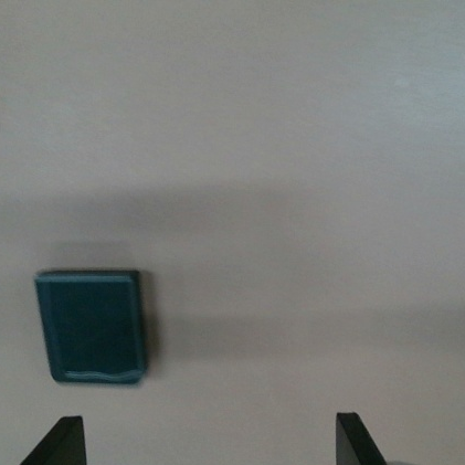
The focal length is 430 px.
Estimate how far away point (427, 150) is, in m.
0.245
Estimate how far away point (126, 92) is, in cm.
26.1
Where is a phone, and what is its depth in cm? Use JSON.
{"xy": [91, 325], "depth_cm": 28.7}
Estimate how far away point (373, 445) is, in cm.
12.4
